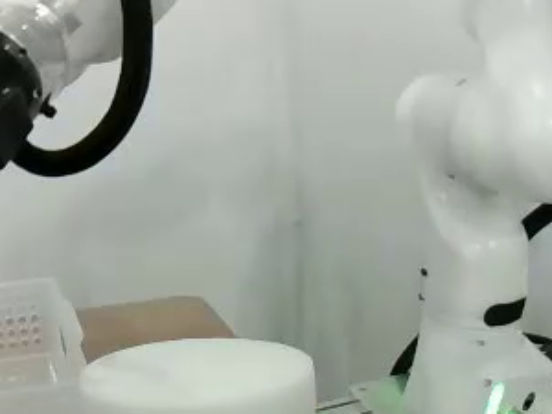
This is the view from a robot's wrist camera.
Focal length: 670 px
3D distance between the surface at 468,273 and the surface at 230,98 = 106.2 cm
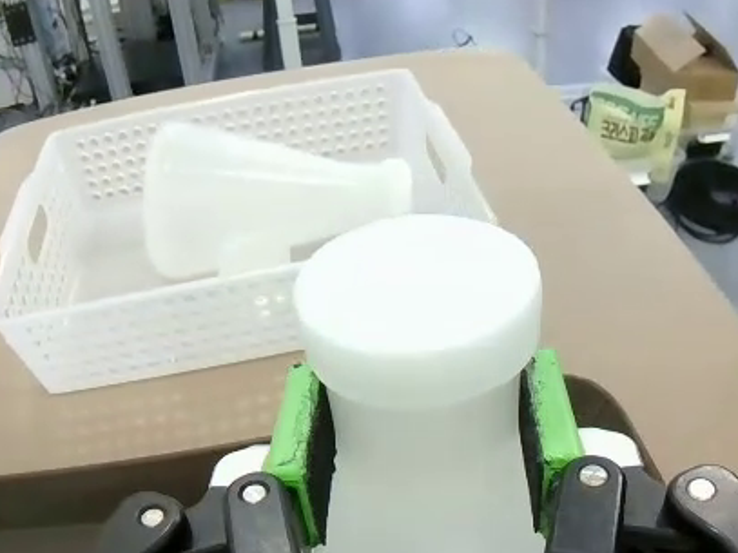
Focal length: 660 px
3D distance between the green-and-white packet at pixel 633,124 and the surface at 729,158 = 57.5 cm
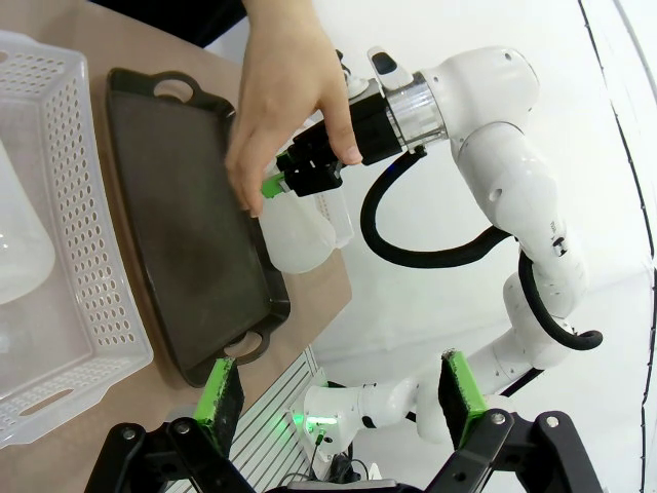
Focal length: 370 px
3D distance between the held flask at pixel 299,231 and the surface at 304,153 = 11.9 cm
